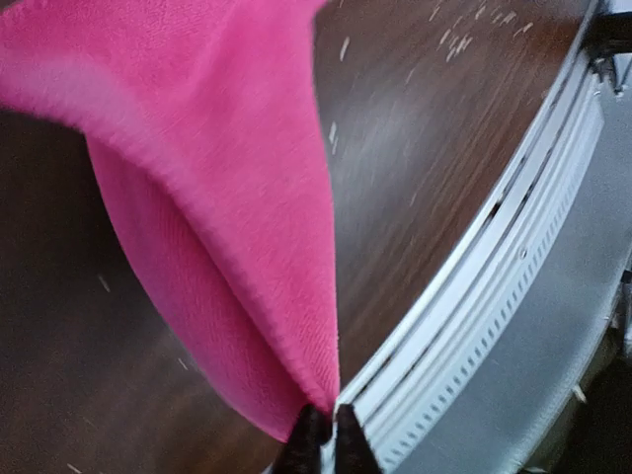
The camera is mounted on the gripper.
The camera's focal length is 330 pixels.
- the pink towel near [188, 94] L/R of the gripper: left
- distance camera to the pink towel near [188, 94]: 12 centimeters
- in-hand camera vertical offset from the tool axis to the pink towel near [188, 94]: up: 10 centimeters
